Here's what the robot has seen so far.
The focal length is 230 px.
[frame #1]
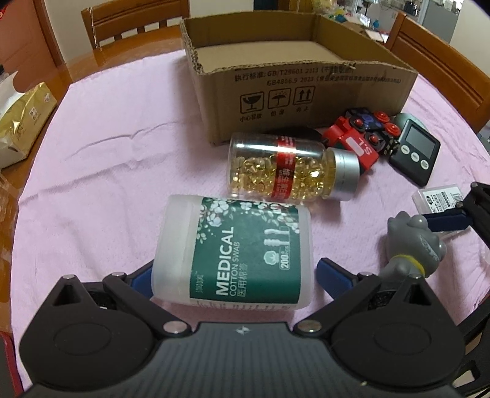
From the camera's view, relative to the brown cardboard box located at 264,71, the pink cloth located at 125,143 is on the left.
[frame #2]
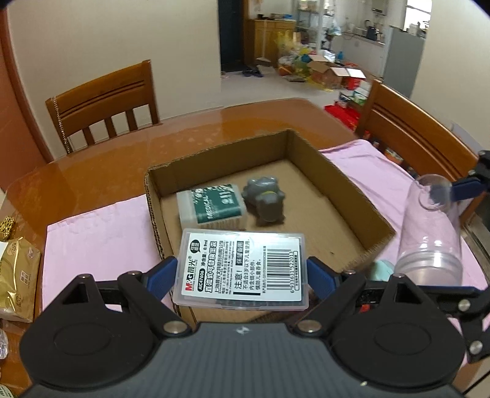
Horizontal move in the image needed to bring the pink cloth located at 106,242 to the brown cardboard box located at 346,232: right.
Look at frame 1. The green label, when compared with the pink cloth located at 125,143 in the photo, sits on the right.
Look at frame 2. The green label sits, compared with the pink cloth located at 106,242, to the right in the photo.
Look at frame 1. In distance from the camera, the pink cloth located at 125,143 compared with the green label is farther.
